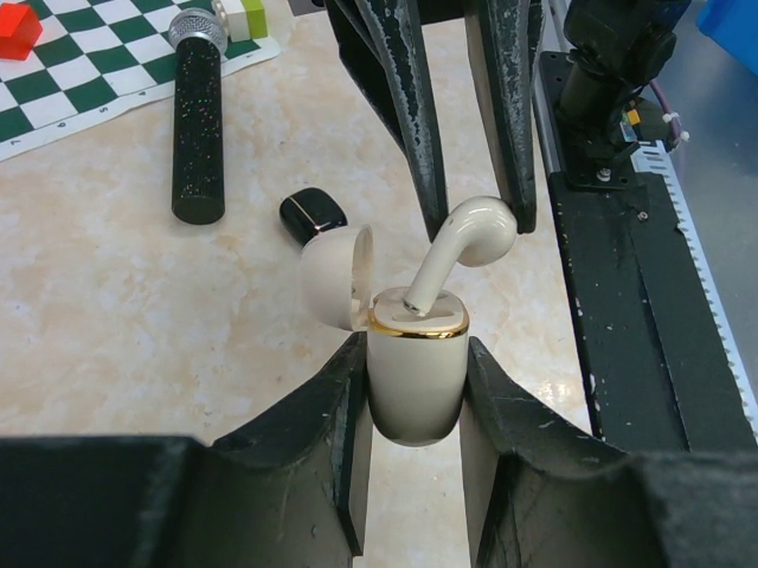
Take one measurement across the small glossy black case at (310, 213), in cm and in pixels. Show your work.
Physical size: about 4.3 cm
Opposite edges: (285, 226), (334, 202)
Apparent size = sqrt((334 - 285)^2 + (226 - 202)^2) = 55 px
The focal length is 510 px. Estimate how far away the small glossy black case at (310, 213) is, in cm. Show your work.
Distance from the camera = focal length * physical size / apparent size = 510 * 4.3 / 55 = 39.9 cm
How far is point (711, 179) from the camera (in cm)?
50.8
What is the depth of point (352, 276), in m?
0.12
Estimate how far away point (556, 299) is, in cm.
41.7
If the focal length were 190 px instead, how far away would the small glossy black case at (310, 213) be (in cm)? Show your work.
Distance from the camera = focal length * physical size / apparent size = 190 * 4.3 / 55 = 14.9 cm
